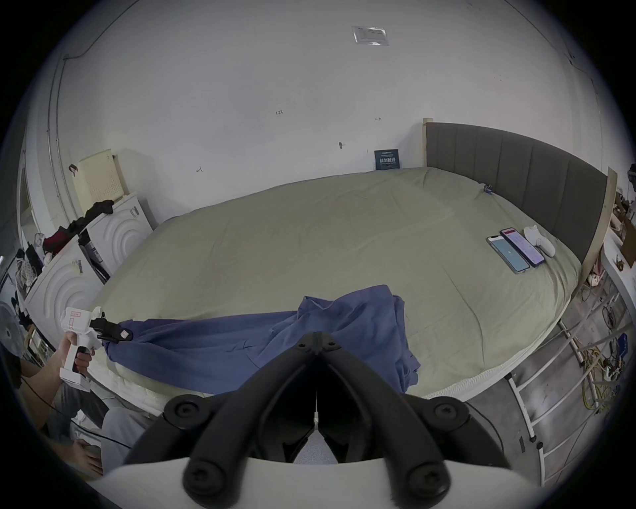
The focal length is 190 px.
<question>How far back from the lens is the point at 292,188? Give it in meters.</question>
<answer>approximately 0.996 meters</answer>
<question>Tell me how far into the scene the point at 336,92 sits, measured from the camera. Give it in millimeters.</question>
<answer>approximately 873 millimeters</answer>
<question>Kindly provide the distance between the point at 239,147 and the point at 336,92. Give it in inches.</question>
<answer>approximately 27.9 inches</answer>
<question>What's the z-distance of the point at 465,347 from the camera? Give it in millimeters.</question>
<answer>approximately 213 millimeters</answer>
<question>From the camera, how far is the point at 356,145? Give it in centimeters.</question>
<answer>approximately 108.2 centimeters</answer>
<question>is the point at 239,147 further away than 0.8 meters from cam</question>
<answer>yes</answer>
